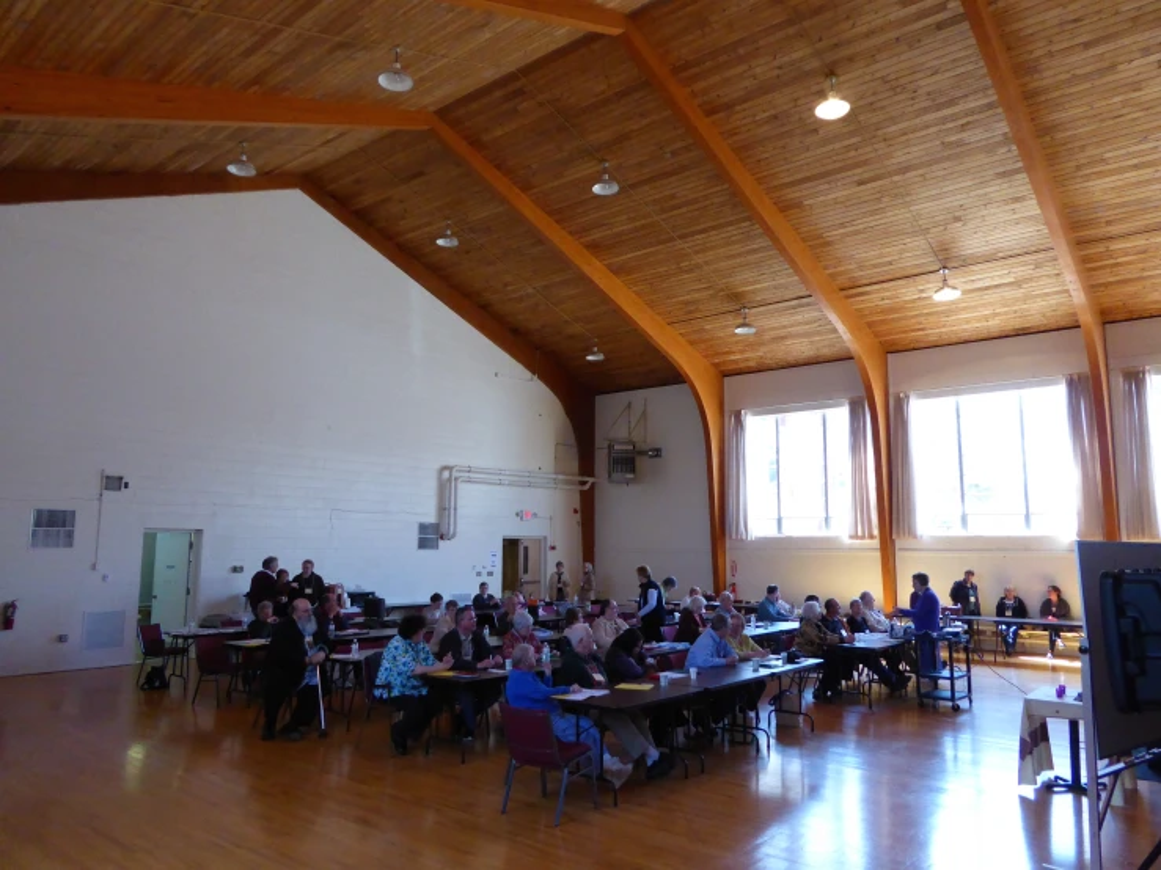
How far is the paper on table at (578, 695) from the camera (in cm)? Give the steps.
Edge pixels: (554, 695), (609, 691)
True span ≈ 36.2 cm
Apparent span = √((609 - 554)² + (695 - 691)²) = 55 px
Focal length ≈ 840 px
Distance from the camera = focal length × true span / apparent span = 840 × 36.2 / 55 = 552.9 cm
